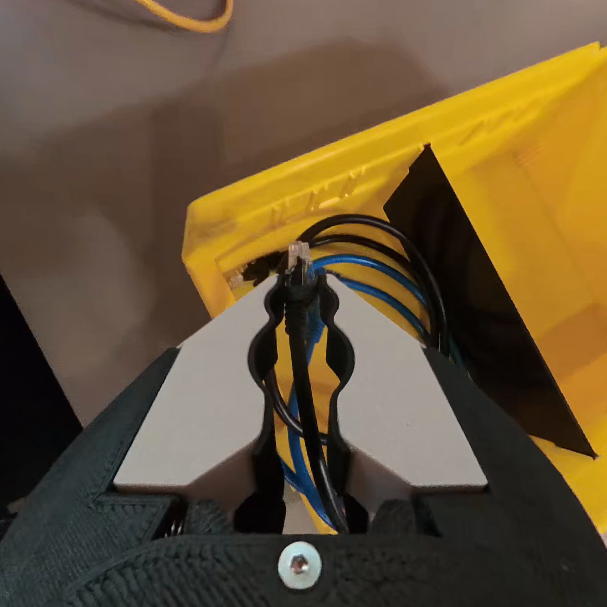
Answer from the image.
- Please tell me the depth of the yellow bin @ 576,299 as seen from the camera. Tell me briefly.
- 30.1 cm or so.
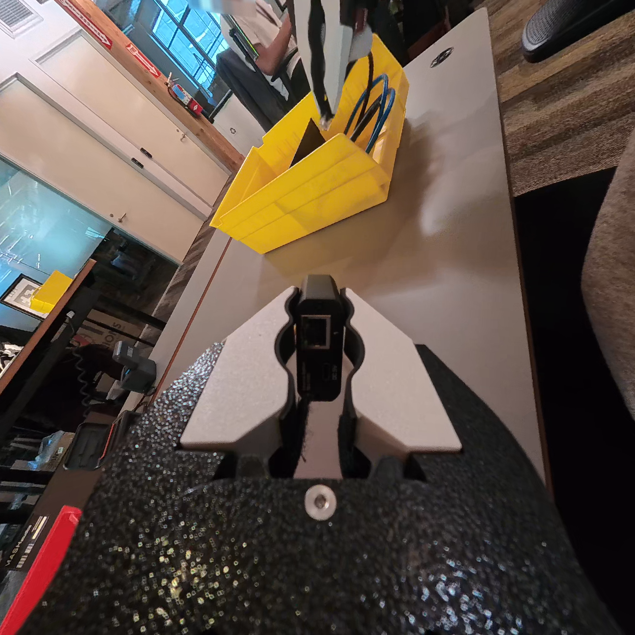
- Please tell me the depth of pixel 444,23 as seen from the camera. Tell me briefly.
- 145.2 cm or so.
